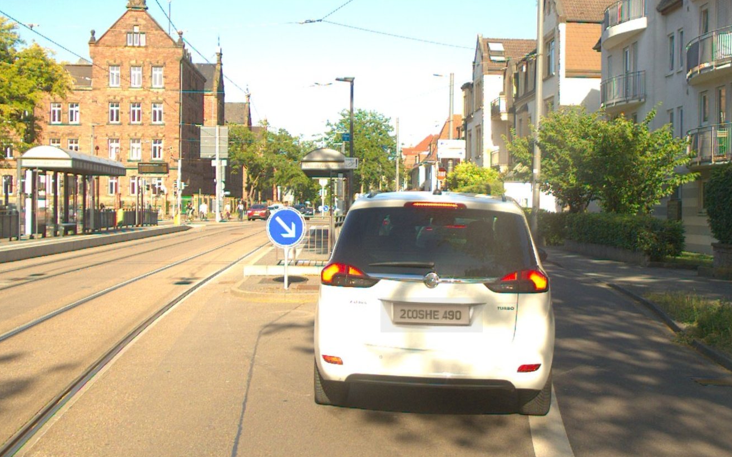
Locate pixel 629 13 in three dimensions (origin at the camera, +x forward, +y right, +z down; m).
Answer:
(39.69, 11.82, -9.20)

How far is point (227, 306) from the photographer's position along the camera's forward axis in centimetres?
1362

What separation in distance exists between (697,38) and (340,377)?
27.2 m

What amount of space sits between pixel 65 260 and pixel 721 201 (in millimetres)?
17027

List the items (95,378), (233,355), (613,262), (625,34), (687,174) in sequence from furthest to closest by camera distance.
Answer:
(625,34) → (687,174) → (613,262) → (233,355) → (95,378)

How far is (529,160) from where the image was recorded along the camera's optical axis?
34.8 meters

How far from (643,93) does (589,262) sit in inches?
508

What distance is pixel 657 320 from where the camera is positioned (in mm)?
12926

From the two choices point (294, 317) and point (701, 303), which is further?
point (701, 303)

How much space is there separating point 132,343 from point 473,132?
206 ft

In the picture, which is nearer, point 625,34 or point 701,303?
point 701,303

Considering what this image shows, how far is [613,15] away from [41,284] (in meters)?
27.4

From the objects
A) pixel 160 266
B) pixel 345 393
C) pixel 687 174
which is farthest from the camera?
pixel 687 174

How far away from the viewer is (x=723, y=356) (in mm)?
9669

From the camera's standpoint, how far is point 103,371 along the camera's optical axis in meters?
8.45

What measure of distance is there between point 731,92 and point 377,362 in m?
24.6

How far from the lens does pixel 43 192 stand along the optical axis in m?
33.3

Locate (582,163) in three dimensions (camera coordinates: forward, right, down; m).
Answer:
(30.53, 7.42, -2.14)

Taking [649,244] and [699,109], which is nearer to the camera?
[649,244]

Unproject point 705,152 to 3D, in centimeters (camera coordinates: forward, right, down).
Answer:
(2751, 1054, -226)

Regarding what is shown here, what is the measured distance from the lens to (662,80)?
3409 cm

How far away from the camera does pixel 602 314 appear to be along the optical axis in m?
13.5

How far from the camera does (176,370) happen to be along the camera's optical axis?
28.2 ft
